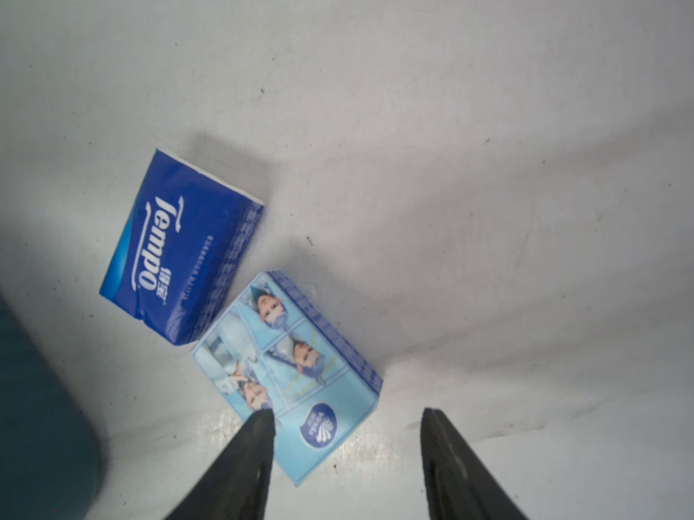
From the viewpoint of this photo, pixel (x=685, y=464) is 12.2 centimetres away.
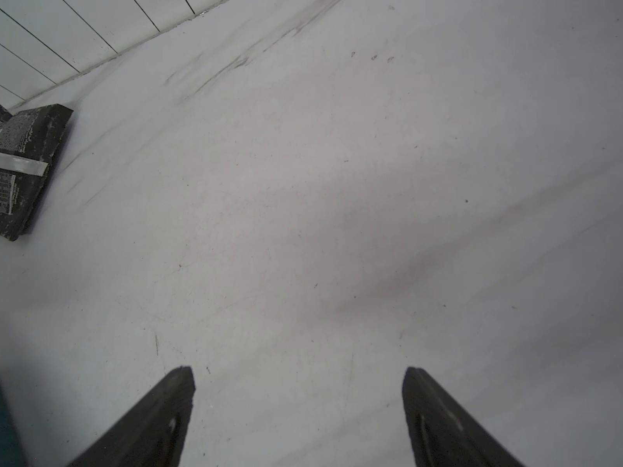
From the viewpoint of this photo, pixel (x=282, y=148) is 21.3 centimetres away.
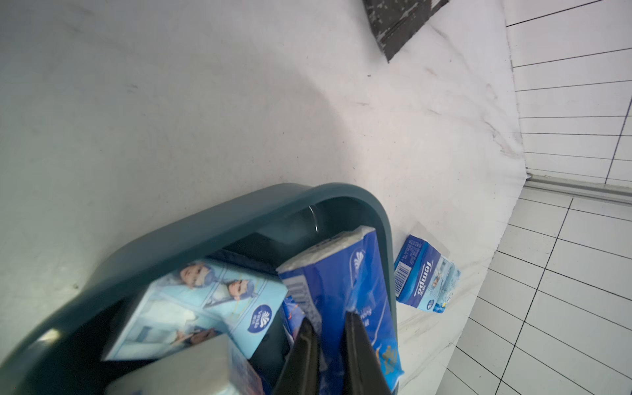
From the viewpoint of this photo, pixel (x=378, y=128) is 19.7 centimetres away.
